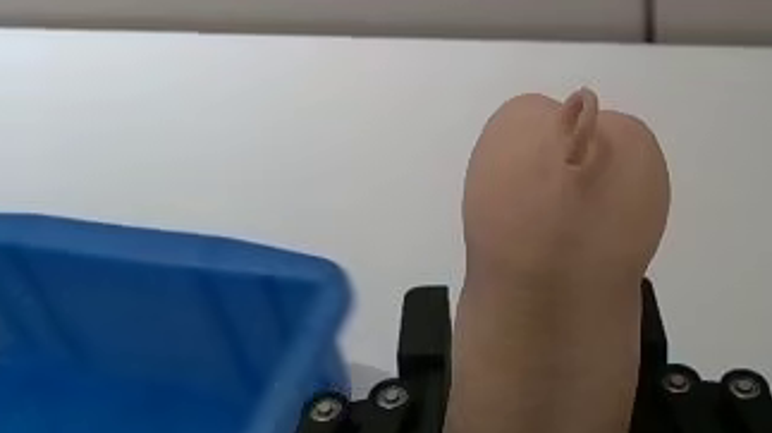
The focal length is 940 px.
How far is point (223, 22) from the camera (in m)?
0.552
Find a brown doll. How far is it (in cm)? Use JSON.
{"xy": [565, 197], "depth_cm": 13.3}
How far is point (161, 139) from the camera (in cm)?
47.1
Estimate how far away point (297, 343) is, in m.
0.275
